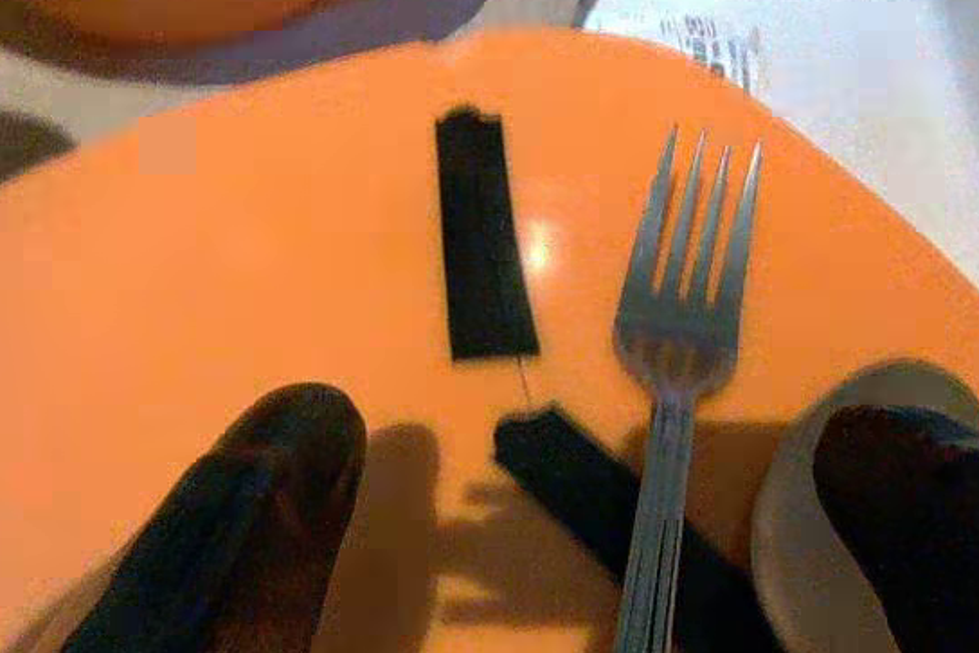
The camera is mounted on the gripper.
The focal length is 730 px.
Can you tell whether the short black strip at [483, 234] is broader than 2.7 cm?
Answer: no
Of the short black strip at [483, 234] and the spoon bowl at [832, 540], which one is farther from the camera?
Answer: the short black strip
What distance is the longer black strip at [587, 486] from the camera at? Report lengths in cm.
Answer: Close to 11.7 cm.
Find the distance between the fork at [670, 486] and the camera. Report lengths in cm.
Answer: 11.3 cm.
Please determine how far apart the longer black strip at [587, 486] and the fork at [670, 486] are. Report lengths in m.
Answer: Close to 0.013 m.
